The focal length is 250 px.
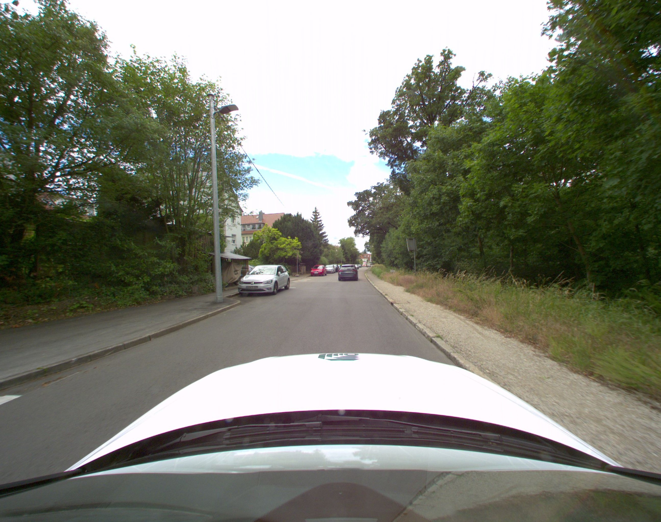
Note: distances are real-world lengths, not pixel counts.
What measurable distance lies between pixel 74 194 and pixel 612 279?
19.6 meters

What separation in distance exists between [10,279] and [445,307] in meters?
11.7

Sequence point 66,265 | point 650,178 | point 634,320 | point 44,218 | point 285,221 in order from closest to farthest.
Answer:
1. point 634,320
2. point 650,178
3. point 44,218
4. point 66,265
5. point 285,221

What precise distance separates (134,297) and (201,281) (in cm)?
342

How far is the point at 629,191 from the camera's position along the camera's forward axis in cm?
475

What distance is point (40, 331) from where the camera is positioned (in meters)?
5.37

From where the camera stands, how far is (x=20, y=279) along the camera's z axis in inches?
270

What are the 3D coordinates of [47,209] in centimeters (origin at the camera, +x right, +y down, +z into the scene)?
(-836, -143, 720)

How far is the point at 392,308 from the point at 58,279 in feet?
34.6

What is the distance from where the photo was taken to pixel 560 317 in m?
3.87

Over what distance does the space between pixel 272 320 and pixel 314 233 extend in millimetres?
29665

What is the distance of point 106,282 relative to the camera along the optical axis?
340 inches

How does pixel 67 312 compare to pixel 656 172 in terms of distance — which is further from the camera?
pixel 67 312

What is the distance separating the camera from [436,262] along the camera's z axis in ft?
57.6

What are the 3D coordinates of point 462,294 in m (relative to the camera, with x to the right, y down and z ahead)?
(3.51, 0.95, 6.82)

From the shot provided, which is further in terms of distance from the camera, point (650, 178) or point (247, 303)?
point (247, 303)

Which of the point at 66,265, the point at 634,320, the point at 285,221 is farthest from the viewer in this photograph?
the point at 285,221

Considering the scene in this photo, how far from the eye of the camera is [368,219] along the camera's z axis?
50276 millimetres

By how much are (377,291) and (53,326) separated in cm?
1153

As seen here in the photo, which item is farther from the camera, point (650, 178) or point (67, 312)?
point (67, 312)

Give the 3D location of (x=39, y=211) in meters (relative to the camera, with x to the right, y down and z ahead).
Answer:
(-8.37, -1.35, 7.02)

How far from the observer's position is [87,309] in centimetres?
729

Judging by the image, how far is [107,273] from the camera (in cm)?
839
